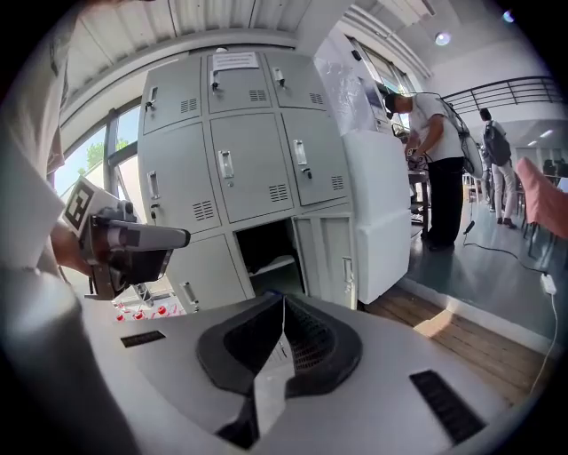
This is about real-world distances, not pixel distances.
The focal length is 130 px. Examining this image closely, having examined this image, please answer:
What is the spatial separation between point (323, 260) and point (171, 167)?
2.182 feet

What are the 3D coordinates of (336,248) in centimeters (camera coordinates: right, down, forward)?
(17.5, 6.9, 43.4)

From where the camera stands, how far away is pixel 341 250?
1.380 feet

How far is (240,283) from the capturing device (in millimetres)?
521

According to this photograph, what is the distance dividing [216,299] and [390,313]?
3.304ft

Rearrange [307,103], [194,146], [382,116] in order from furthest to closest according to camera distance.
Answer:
[382,116], [307,103], [194,146]

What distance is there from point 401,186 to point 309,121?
0.704 metres

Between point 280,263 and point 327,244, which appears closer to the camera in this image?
point 327,244

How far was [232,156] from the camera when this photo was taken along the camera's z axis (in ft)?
1.470

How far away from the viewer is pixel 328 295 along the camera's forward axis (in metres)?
0.512

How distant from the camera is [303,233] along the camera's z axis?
53.8cm

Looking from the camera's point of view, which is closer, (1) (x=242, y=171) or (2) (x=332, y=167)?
(1) (x=242, y=171)

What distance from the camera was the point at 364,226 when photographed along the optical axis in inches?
25.17

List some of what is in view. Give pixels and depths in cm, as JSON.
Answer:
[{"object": "open door", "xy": [330, 257], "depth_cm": 46.3}, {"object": "white wrapped cabinet", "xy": [377, 209], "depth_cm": 63.6}, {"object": "shelf", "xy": [273, 264], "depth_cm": 61.9}]

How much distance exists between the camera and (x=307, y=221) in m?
0.499

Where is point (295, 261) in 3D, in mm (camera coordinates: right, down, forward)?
(49, 163, 636)

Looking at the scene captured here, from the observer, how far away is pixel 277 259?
66.3 cm

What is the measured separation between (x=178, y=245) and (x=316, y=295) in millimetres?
595
